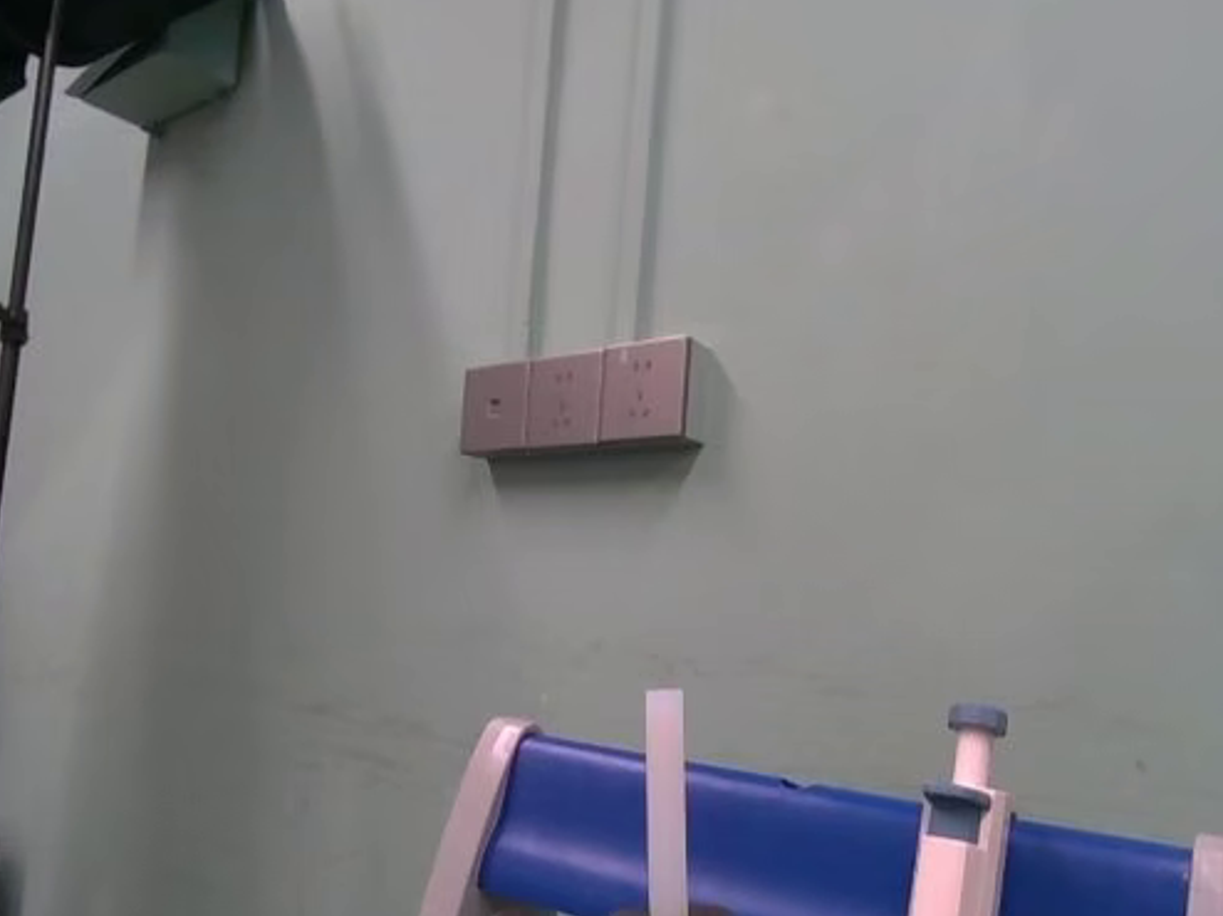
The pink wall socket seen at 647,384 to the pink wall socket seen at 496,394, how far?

Around 17.9 centimetres.

